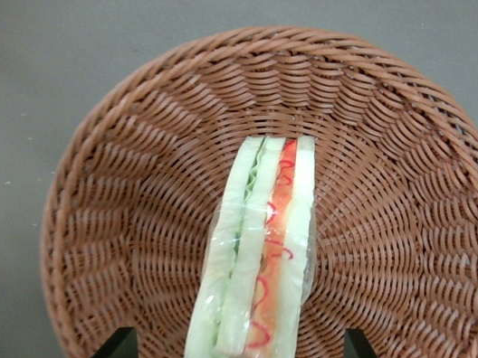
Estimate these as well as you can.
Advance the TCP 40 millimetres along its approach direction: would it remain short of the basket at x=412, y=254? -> Yes
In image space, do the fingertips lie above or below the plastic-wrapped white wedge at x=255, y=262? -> The fingertips appear below the plastic-wrapped white wedge at x=255, y=262 in the photo.
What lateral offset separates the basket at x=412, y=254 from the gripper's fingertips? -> That's 11.6 centimetres right.
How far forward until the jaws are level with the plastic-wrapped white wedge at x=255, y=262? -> Estimated 1.2 centimetres.
